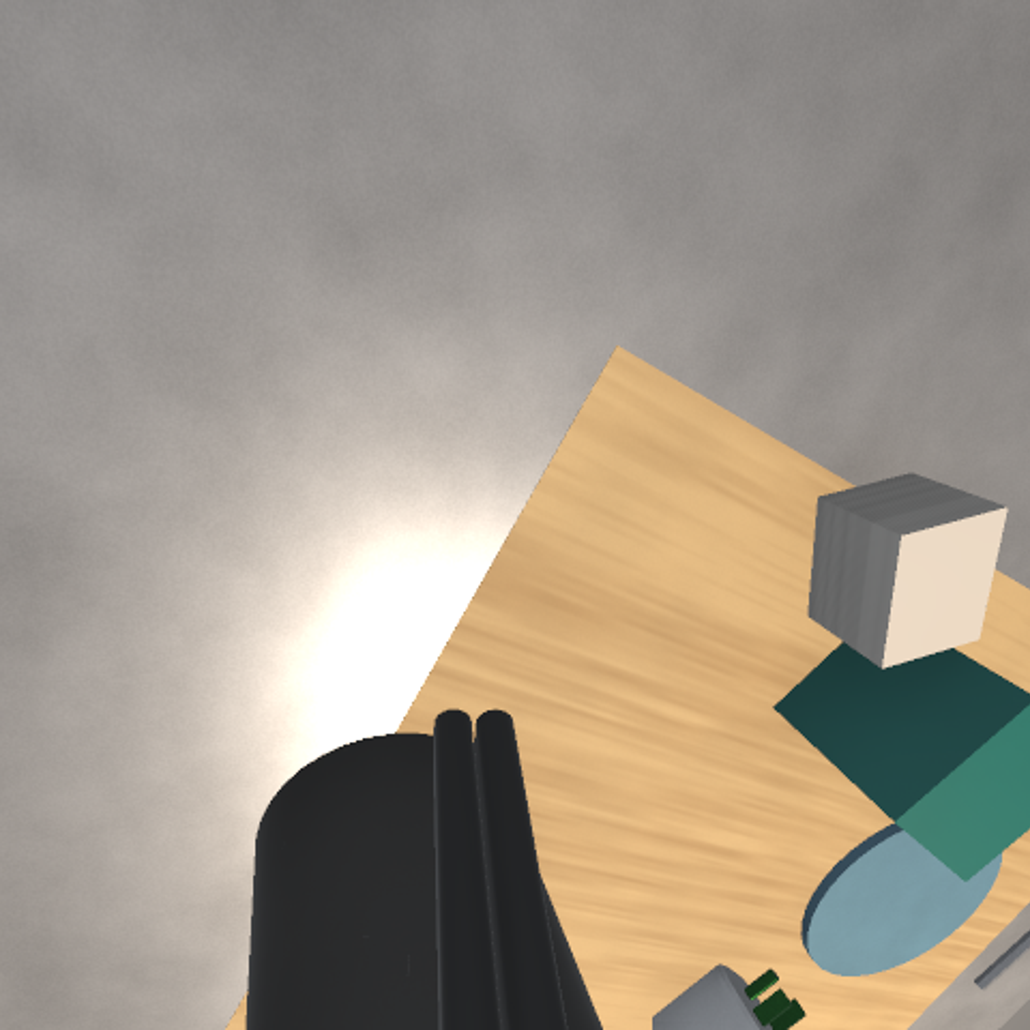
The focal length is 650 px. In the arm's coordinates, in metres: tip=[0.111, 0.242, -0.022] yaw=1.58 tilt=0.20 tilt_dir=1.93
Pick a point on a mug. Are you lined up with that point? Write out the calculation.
Mug: at (359, 898)
Where the gripper would land: (402, 550)
Offset right in the image: about -0.018 m
Offset up in the image: about -0.064 m
Image right, in the arm's axes = (cos(yaw), sin(yaw)) = (cos(1.58), sin(1.58)) = (-0.009, 1.000)
Image up, in the arm's axes = (-sin(yaw), cos(yaw)) = (-1.000, -0.009)
Move = offset right * image right + offset up * image up = -0.018 * (-0.009, 1.000) + (-0.064) * (-1.000, -0.009) = (0.064, -0.017) m
Target = tip + move = (0.111, 0.242) + (0.064, -0.017) = (0.175, 0.225) m
Length of the move = sqrt(0.064^2 + (-0.017)^2) = 0.066 m
Lined up (within 0.02 m)? 0.066 >= 0.02, so no
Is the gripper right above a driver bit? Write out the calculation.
Driver bit: at (1020, 949)
Where the gripper would land: (402, 550)
Offset right in the image: about 0.321 m
Offset up in the image: about -0.245 m
Image right, in the arm's axes = (cos(yaw), sin(yaw)) = (cos(1.58), sin(1.58)) = (-0.009, 1.000)
Image up, in the arm's axes = (-sin(yaw), cos(yaw)) = (-1.000, -0.009)
Move = offset right * image right + offset up * image up = 0.321 * (-0.009, 1.000) + (-0.245) * (-1.000, -0.009) = (0.242, 0.323) m
Target = tip + move = (0.111, 0.242) + (0.242, 0.323) = (0.353, 0.565) m
Length of the move = sqrt(0.242^2 + 0.323^2) = 0.404 m
Lined up (within 0.02 m)? 0.404 >= 0.02, so no
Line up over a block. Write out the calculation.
Block: at (904, 567)
Where the gripper would land: (402, 550)
Offset right in the image: about 0.133 m
Offset up in the image: about 0.000 m
Image right, in the arm's axes = (cos(yaw), sin(yaw)) = (cos(1.58), sin(1.58)) = (-0.009, 1.000)
Image up, in the arm's axes = (-sin(yaw), cos(yaw)) = (-1.000, -0.009)
Move = offset right * image right + offset up * image up = 0.133 * (-0.009, 1.000) + 0.000 * (-1.000, -0.009) = (-0.001, 0.133) m
Target = tip + move = (0.111, 0.242) + (-0.001, 0.133) = (0.110, 0.375) m
Length of the move = sqrt((-0.001)^2 + 0.133^2) = 0.133 m
Lined up before moving (within 0.02 m)? 0.133 >= 0.02, so no
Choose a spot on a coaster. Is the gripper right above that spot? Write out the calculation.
Coaster: at (887, 904)
Where the gripper would land: (402, 550)
Offset right in the image: about 0.218 m
Offset up in the image: about -0.185 m
Image right, in the arm's axes = (cos(yaw), sin(yaw)) = (cos(1.58), sin(1.58)) = (-0.009, 1.000)
Image up, in the arm's axes = (-sin(yaw), cos(yaw)) = (-1.000, -0.009)
Move = offset right * image right + offset up * image up = 0.218 * (-0.009, 1.000) + (-0.185) * (-1.000, -0.009) = (0.183, 0.220) m
Target = tip + move = (0.111, 0.242) + (0.183, 0.220) = (0.294, 0.462) m
Length of the move = sqrt(0.183^2 + 0.220^2) = 0.286 m
Lined up (within 0.02 m)? 0.286 >= 0.02, so no
